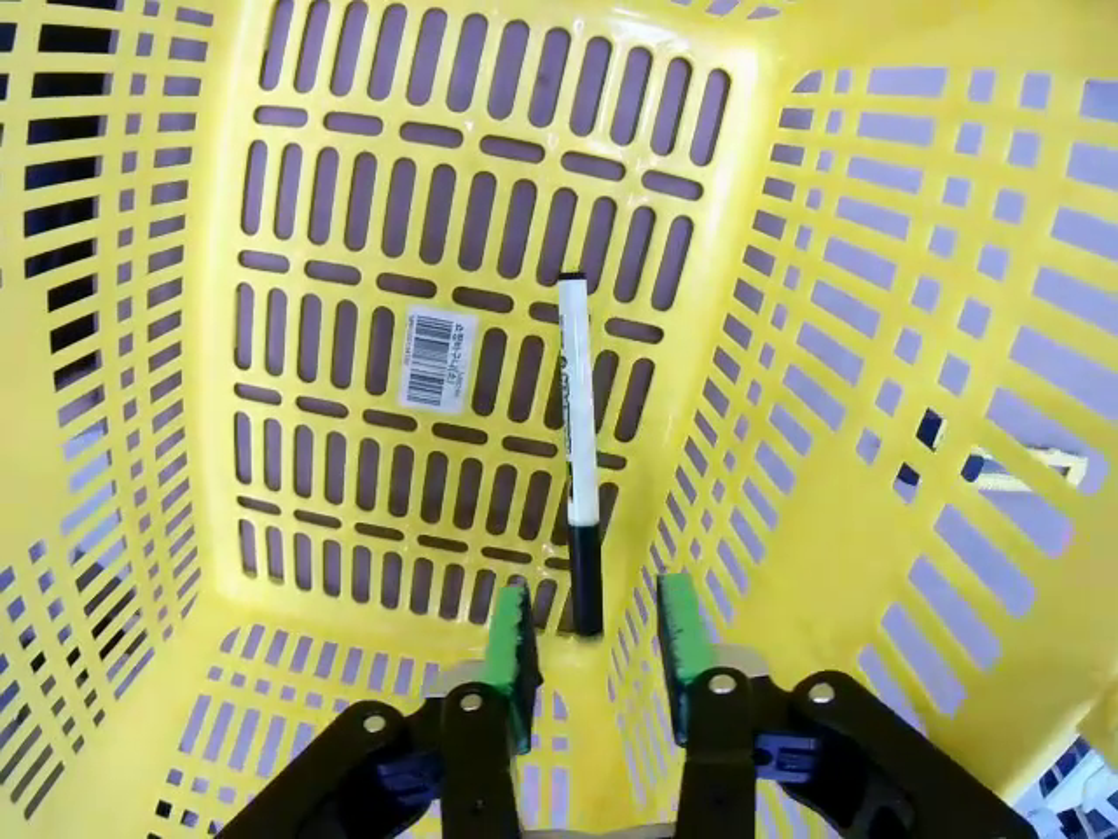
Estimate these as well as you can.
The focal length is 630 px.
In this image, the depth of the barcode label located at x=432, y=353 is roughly twenty-three centimetres.
